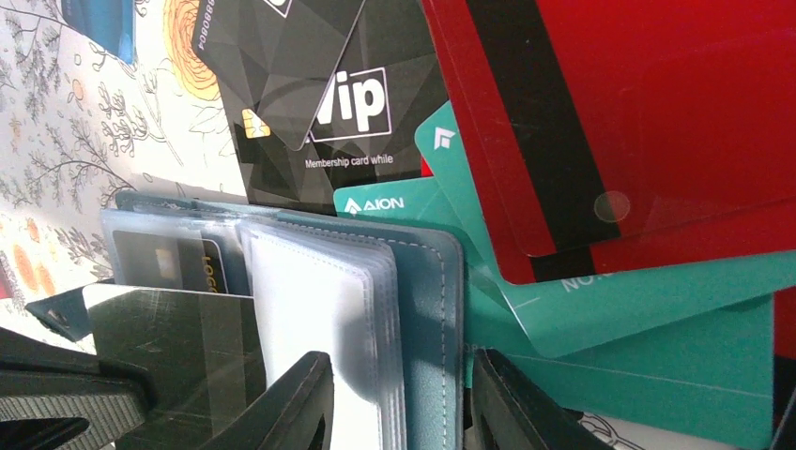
[INFO] L/R of the black VIP card at [269, 42] w.r.t. gripper: left
[INFO] camera-to-black VIP card at [269, 42] distance (centimetres): 11
[INFO] Hand cam up/down from the gripper's centerline for the black VIP card at [269, 42]: up
